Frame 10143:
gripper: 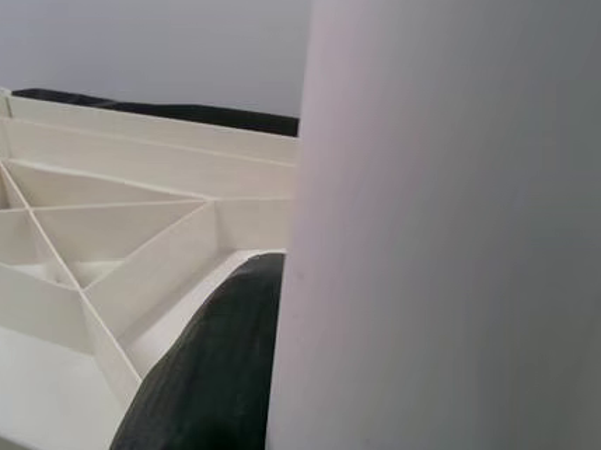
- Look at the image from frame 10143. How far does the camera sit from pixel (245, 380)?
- 2.4in.
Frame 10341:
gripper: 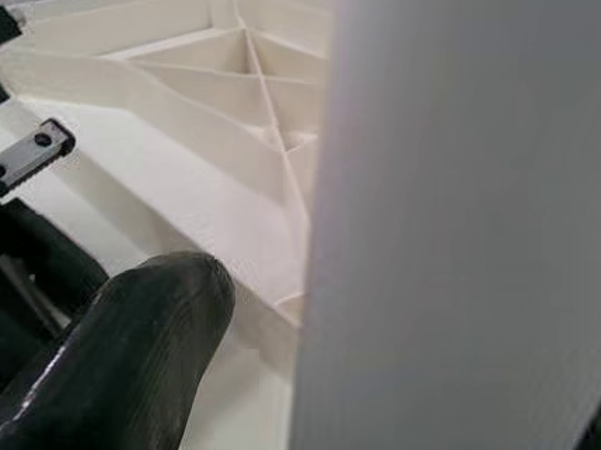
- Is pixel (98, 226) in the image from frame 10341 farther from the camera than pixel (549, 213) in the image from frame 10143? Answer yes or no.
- Yes.
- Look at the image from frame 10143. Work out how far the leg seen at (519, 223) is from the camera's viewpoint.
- 2.1in.
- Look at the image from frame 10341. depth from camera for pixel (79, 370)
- 2.4in.
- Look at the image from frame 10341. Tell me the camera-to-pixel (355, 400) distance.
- 2.5in.
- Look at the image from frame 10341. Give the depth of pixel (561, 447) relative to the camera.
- 2.5in.
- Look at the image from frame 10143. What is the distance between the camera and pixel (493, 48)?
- 2.0in.
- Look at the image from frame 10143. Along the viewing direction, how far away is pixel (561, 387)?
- 2.2in.
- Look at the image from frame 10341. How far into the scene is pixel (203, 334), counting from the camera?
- 3.1in.
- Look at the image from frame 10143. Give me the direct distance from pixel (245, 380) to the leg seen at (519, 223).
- 1.3in.
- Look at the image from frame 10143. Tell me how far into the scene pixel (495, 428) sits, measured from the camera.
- 2.3in.
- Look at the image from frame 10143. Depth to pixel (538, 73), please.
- 1.9in.
